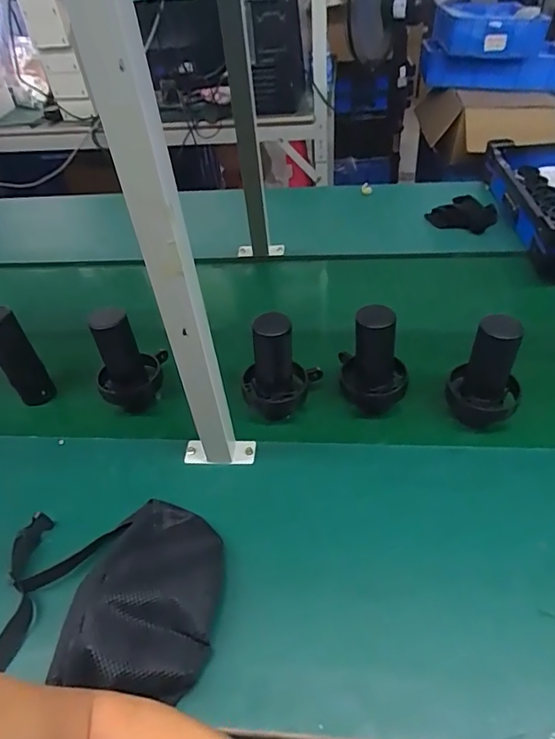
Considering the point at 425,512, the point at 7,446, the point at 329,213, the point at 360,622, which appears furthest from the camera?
the point at 329,213

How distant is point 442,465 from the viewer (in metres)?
0.686

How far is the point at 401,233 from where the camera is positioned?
1226 millimetres

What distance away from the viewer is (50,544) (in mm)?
668

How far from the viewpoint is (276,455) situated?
0.716m

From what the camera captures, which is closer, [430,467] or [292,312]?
[430,467]

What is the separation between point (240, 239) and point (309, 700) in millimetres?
1078

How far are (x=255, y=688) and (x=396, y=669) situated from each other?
14.9 centimetres

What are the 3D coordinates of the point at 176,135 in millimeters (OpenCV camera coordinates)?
(-366, -847, 1821)

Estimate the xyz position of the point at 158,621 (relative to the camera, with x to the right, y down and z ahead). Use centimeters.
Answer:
(-12.2, 25.8, 51.6)

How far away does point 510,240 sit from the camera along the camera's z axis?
3.591ft

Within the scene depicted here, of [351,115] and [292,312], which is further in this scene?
[351,115]

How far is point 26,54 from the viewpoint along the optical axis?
2.004 m

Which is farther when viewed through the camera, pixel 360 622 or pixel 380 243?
pixel 380 243

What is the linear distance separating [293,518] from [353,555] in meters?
0.087

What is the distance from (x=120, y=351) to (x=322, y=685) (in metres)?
0.507

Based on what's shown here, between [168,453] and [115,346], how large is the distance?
0.574 feet

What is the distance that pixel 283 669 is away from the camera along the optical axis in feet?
1.734

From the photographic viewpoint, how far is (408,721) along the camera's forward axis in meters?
0.488

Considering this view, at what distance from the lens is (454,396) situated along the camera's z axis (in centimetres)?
73.4

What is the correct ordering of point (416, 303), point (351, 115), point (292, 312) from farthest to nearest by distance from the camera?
1. point (351, 115)
2. point (292, 312)
3. point (416, 303)

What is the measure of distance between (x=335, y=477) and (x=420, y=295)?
60.2 centimetres

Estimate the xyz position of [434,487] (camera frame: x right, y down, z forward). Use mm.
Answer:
(209, 157, 671)
